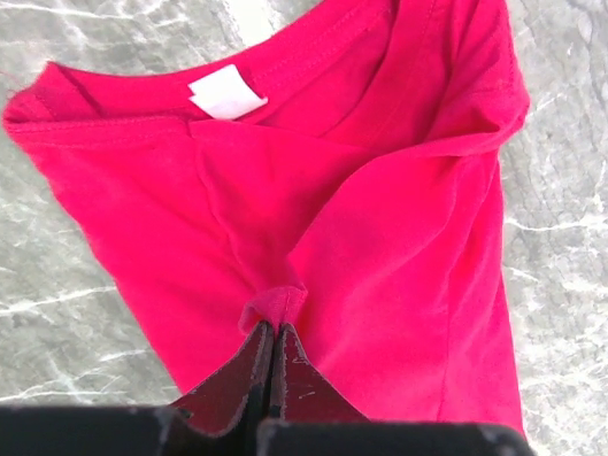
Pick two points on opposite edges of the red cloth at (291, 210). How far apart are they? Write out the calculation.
Real size ≈ 24.1 cm
Endpoints: (64, 205), (501, 215)
Size in the image = √((501 − 64)² + (215 − 205)²) = 437 px
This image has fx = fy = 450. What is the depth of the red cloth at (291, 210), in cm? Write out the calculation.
Depth = focal length × real size / size in the image = 450 × 24.1 / 437 = 24.8 cm
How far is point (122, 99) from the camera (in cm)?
21.7
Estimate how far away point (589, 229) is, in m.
0.295
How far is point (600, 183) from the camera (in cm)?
28.4
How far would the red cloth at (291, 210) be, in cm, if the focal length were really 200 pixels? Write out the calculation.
Depth = focal length × real size / size in the image = 200 × 24.1 / 437 = 11.0 cm
